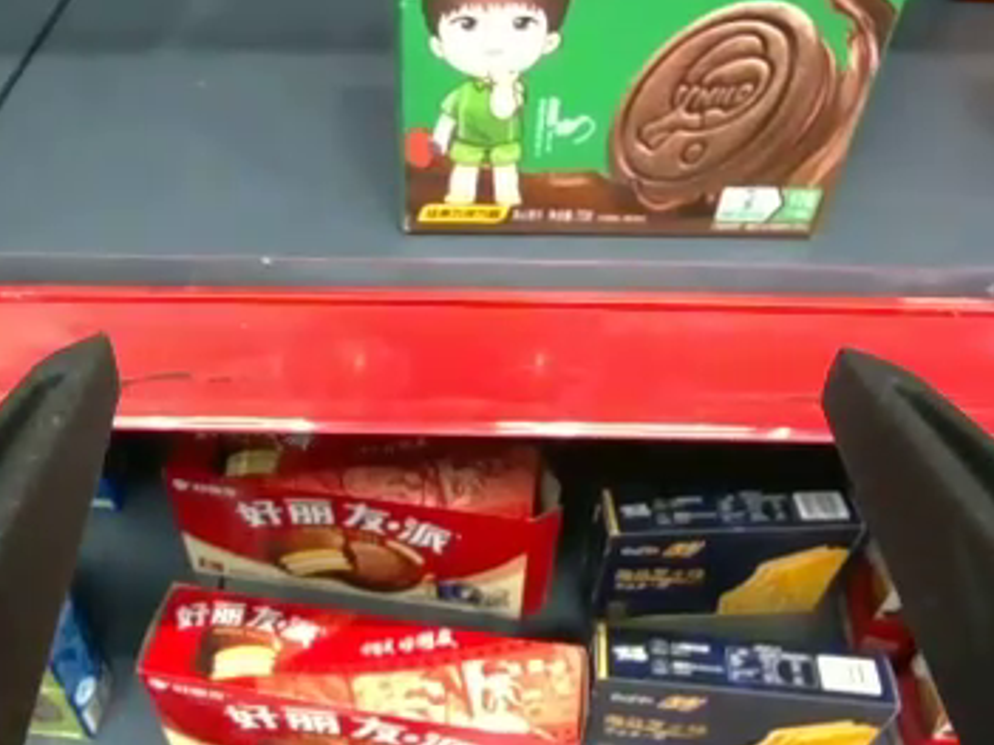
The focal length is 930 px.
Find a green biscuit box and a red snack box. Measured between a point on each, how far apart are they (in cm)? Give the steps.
Green biscuit box: at (647, 29), depth ~ 20.7 cm
Red snack box: at (332, 698), depth ~ 47.7 cm
Gap across the image ~ 25.7 cm
Depth gap = 47.7 - 20.7 = 27.0 cm
Straight-line distance = sqrt(gap across the image**2 + depth gap**2) = sqrt(25.7**2 + 27.0**2) = 37.3 cm
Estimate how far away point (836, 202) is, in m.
0.254
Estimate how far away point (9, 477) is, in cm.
9.2
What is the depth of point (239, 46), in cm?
33.8
